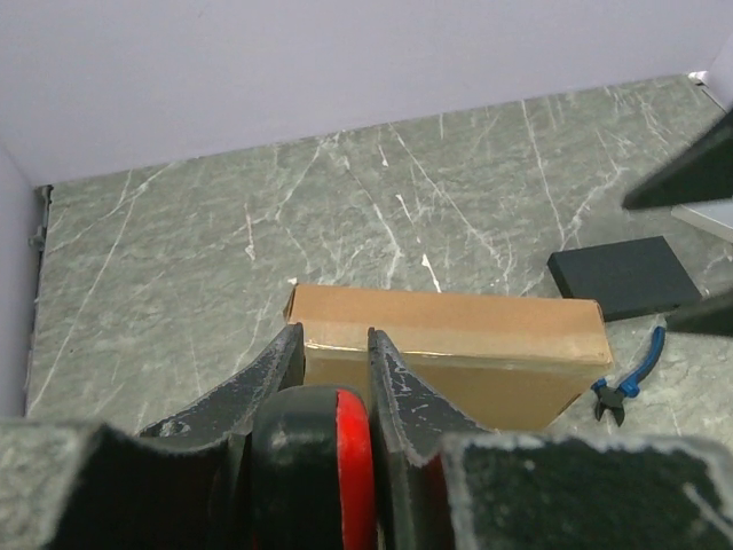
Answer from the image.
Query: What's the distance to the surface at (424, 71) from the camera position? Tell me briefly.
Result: The surface at (424, 71) is at a depth of 0.772 metres.
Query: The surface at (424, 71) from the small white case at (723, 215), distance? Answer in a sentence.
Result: The surface at (424, 71) and the small white case at (723, 215) sit about 0.477 metres from each other.
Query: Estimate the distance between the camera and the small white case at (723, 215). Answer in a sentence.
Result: Measured from the camera, the small white case at (723, 215) is 0.690 metres away.
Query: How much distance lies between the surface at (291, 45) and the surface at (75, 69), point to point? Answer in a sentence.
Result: distance from the surface at (291, 45) to the surface at (75, 69) is roughly 0.282 metres
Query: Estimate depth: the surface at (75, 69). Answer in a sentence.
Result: The camera sees the surface at (75, 69) at a depth of 0.626 metres.
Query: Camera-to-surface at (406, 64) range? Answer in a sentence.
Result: From the lens, the surface at (406, 64) is about 0.753 metres away.
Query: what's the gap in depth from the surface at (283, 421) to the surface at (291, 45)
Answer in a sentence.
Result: The range offset of the surface at (291, 45) beyond the surface at (283, 421) is 0.603 metres.
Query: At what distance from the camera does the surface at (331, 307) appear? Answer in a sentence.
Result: The camera's distance to the surface at (331, 307) comes out to 0.413 metres.
